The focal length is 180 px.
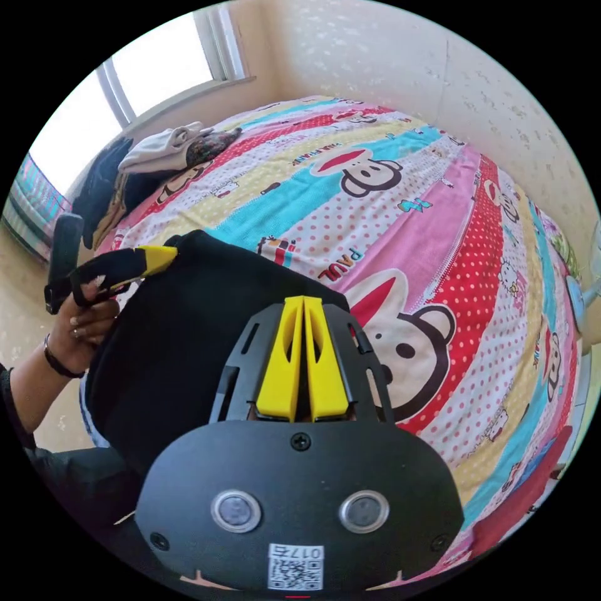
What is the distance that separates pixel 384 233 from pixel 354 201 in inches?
3.02

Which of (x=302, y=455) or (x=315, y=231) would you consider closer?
(x=302, y=455)

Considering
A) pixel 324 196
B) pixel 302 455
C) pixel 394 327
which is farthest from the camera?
pixel 324 196

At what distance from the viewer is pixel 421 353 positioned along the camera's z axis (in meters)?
0.167

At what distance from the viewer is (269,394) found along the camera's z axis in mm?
64

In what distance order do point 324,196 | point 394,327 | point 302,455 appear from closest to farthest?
point 302,455
point 394,327
point 324,196

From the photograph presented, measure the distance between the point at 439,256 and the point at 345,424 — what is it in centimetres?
27.6

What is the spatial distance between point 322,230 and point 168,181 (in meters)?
0.531

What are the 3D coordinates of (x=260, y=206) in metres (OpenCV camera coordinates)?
(-0.064, -0.172, 0.265)

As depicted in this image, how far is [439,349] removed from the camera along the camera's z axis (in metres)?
0.163

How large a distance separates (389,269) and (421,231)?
0.341ft

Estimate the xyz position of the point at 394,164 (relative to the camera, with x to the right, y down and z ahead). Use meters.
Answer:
(0.219, -0.326, 0.282)

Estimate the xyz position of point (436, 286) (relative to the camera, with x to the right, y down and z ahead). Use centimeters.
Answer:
(18.7, -2.9, 19.3)

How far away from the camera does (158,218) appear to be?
0.964 feet

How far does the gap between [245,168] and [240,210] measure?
16.0 cm

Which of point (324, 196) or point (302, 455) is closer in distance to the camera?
point (302, 455)

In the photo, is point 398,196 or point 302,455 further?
point 398,196

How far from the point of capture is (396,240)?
0.223 m

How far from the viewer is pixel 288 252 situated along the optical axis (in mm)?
232

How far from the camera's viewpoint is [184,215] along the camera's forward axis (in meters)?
0.285

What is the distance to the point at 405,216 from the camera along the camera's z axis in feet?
0.770

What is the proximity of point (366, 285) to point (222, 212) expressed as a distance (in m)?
0.269

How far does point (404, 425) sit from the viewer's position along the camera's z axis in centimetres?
14.0
